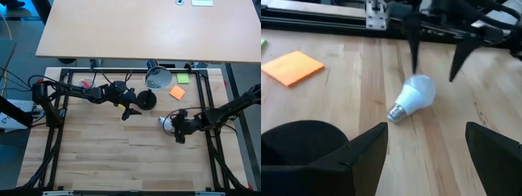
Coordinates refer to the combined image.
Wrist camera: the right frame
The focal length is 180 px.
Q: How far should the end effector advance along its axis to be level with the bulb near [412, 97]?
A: 16.3 centimetres
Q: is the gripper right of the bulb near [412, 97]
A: yes
